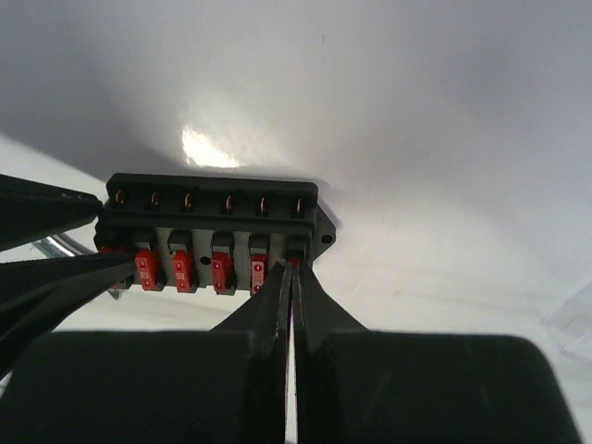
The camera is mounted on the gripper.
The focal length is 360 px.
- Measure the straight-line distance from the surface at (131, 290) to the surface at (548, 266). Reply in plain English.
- The straight-line distance between the surface at (131, 290) and the surface at (548, 266) is 10 inches.
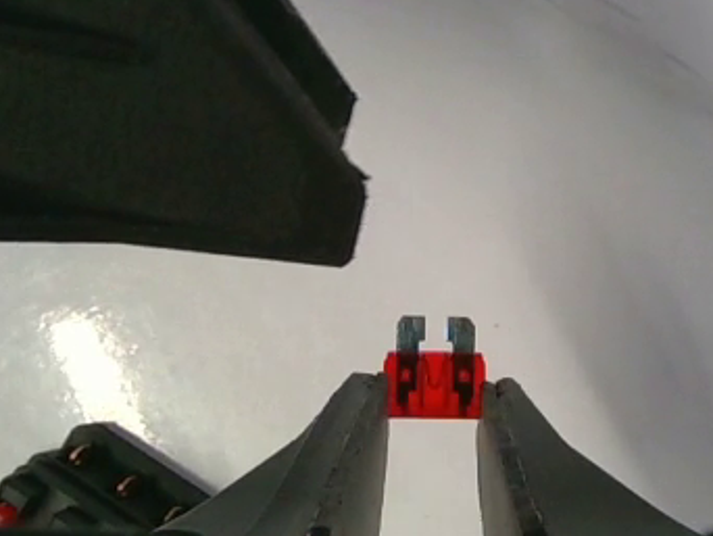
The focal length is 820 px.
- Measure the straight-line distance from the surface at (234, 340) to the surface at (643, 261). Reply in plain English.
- The straight-line distance between the surface at (234, 340) and the surface at (643, 261) is 4 inches.
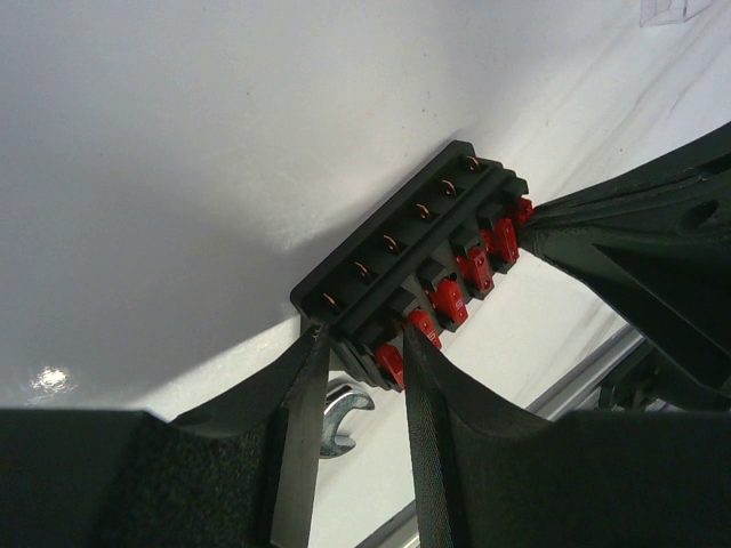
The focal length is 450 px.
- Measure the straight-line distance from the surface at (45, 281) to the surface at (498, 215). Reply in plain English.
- The straight-line distance between the surface at (45, 281) and the surface at (498, 215) is 5 inches.
